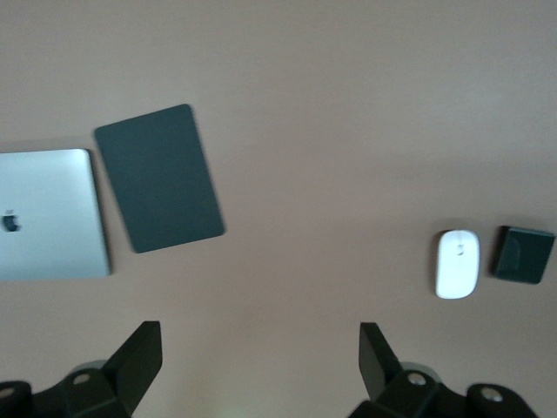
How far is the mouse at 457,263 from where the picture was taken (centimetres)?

50.9 cm

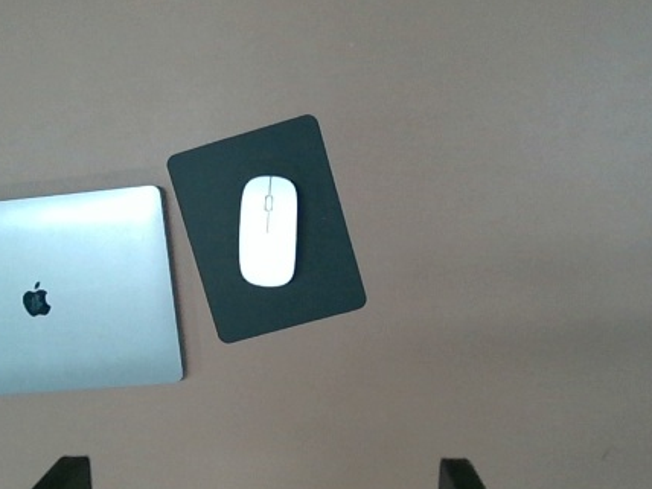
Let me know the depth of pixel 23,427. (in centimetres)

64.1 cm

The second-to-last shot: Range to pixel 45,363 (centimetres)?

61.1 cm

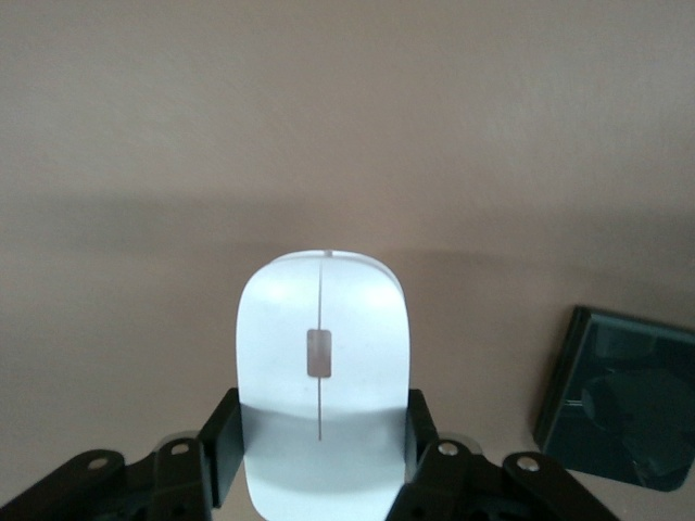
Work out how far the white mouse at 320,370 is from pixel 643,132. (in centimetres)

18.0 cm

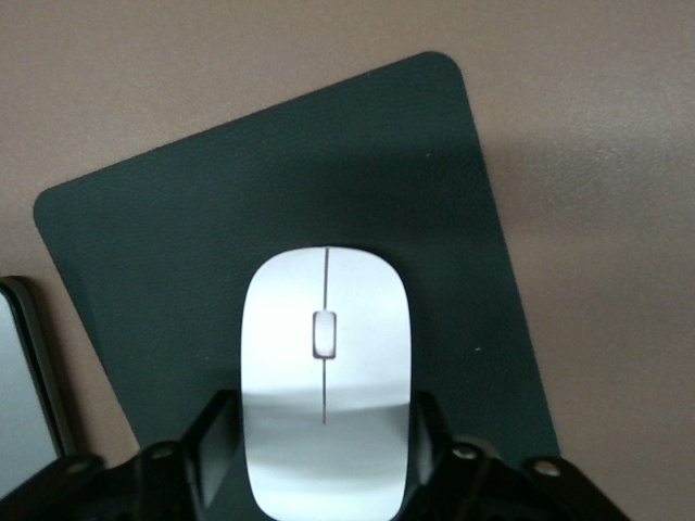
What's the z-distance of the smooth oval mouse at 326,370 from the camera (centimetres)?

13.8 cm

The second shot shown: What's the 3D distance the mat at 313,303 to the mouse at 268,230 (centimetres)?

9.3 cm

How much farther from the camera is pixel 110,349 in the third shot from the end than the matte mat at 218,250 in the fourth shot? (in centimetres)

46.8 cm

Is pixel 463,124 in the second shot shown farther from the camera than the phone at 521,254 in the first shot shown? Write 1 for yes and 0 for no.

1

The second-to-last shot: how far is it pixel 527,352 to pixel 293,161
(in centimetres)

15.3 cm

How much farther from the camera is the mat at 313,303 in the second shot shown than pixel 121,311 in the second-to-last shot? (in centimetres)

39.3 cm

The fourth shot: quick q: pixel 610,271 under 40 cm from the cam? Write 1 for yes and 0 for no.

1

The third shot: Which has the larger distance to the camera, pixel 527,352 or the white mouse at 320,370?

pixel 527,352

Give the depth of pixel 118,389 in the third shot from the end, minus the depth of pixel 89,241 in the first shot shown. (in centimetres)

9.1 cm

